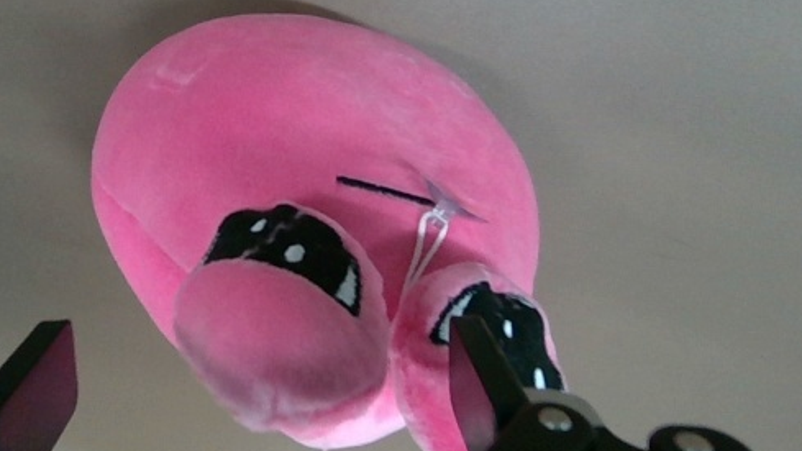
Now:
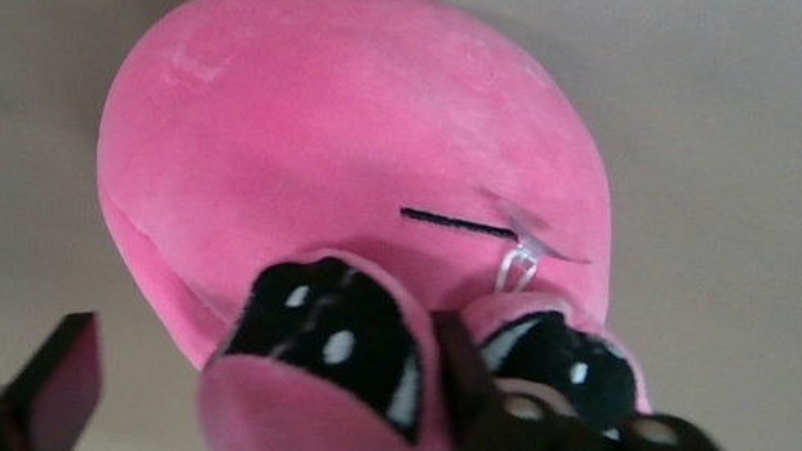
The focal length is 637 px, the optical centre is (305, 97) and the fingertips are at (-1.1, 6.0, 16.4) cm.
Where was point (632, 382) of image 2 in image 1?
[541, 325]
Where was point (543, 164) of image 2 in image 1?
[463, 154]
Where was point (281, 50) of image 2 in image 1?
[244, 58]
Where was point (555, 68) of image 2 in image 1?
[491, 98]
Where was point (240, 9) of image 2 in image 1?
[213, 32]
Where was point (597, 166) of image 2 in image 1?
[520, 168]
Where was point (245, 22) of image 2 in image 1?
[216, 41]
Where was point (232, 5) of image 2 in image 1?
[207, 31]
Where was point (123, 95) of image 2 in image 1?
[115, 104]
